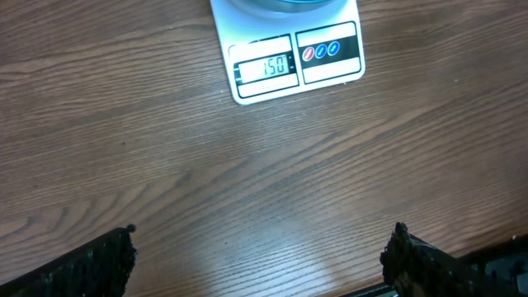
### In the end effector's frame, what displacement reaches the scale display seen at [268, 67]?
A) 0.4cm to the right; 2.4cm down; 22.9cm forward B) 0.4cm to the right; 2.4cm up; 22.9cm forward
B

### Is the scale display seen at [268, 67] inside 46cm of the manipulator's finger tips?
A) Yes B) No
A

